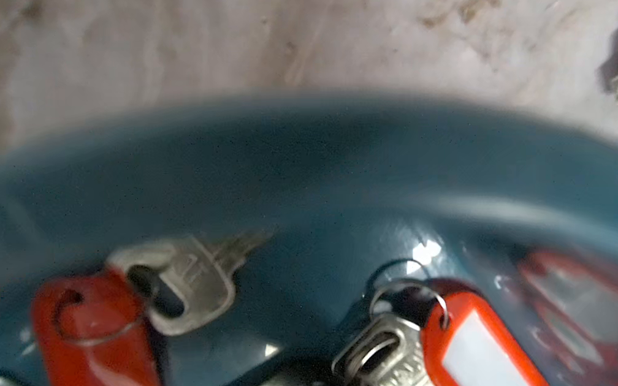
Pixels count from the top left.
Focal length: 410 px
1. Estimate the camera's range to pixel 489,320.
1: 92mm
2: 65mm
1
2. Quick one: depth of pixel 384,27?
1: 155mm
2: 75mm
2
3. Depth to pixel 178,370, please.
1: 62mm
2: 99mm
3: 39mm
4: 25mm
2
4. Could you estimate how far pixel 344,257 is from the camera?
1: 43mm
2: 90mm
2
5. What distance is pixel 464,372 from the camera at?
1: 157mm
2: 93mm
3: 56mm
2
